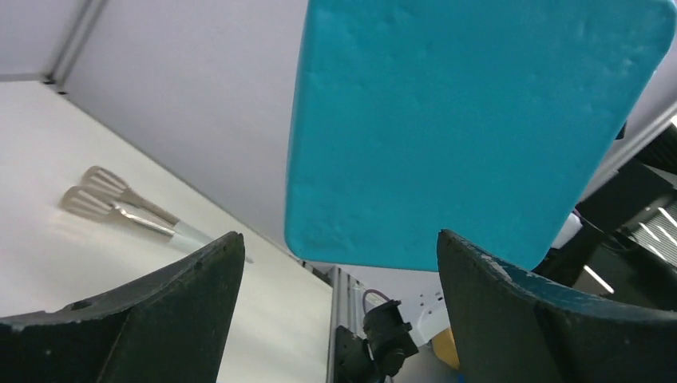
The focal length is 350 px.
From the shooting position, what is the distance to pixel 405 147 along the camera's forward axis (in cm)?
19.8

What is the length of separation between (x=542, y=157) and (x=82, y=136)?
2.294ft

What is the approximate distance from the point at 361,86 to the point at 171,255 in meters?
0.47

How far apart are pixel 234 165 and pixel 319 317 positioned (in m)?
0.38

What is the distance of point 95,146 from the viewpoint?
0.60m

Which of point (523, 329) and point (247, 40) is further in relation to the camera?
point (247, 40)

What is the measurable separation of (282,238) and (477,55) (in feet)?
2.33

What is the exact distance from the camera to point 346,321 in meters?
0.70

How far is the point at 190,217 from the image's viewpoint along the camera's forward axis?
2.059 ft

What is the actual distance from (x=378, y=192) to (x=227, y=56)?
0.61 meters

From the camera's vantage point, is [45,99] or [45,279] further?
[45,99]

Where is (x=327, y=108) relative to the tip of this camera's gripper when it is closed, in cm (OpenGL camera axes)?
(-0.7, 6.3, -3.3)

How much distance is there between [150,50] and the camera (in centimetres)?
68.4

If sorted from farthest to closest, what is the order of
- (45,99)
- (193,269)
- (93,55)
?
(93,55) > (45,99) > (193,269)

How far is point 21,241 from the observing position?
1.284ft

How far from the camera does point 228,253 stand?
12.3 cm

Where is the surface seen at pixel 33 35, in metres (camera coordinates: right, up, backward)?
(-0.545, 0.276, -0.602)

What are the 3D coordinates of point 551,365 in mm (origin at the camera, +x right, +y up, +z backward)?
(40, -33, -66)

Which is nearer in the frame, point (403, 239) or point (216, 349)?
point (216, 349)

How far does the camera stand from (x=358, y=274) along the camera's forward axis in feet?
2.89

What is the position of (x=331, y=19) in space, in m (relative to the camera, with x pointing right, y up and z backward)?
(-0.006, 0.082, -0.162)

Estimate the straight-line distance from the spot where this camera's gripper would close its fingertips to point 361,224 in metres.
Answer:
0.07

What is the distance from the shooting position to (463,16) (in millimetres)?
169

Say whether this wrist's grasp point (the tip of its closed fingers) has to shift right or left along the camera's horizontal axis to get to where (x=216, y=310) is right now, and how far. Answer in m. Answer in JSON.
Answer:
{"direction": "left", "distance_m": 0.039}

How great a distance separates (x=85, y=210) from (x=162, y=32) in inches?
15.55

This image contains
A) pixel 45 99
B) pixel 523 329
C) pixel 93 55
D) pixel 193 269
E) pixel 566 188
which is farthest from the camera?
pixel 93 55

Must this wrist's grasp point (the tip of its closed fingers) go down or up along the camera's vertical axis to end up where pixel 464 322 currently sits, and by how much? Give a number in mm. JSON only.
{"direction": "down", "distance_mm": 24}
